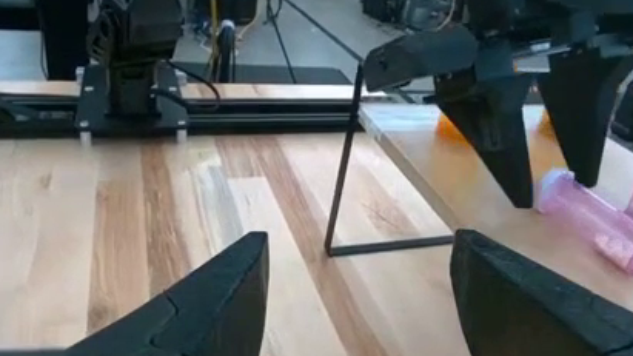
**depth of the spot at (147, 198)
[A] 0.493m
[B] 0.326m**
A

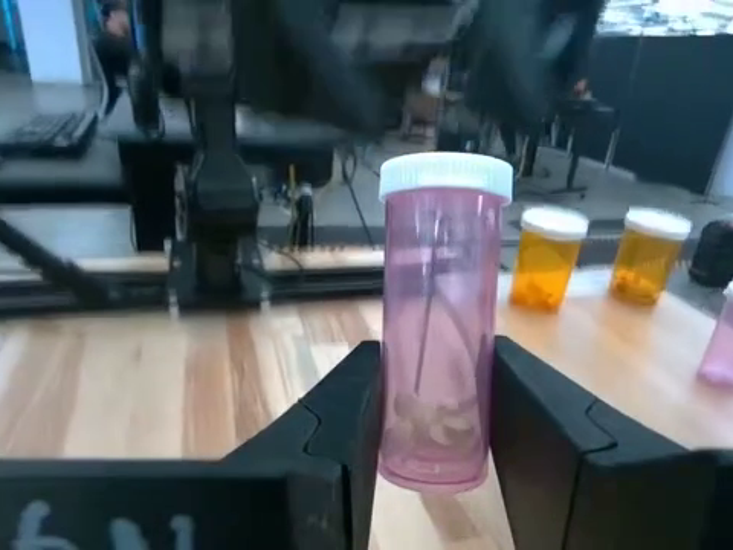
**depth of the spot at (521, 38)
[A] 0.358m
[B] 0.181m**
B

